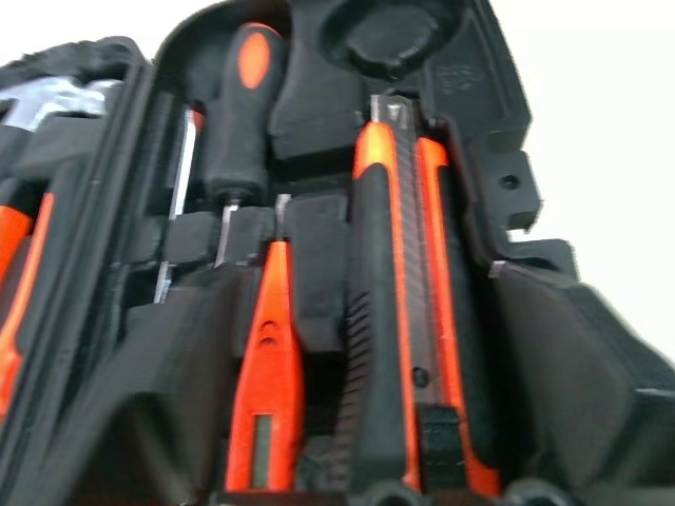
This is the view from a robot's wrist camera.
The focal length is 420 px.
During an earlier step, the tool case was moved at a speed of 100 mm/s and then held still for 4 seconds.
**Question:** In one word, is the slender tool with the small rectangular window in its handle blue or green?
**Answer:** Orange

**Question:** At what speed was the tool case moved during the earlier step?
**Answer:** 100 mm/s

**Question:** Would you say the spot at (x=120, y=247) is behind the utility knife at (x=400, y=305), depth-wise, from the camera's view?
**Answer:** yep

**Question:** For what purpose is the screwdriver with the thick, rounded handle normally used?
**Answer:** Turning screws

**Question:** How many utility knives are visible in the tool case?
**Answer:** One utility knife

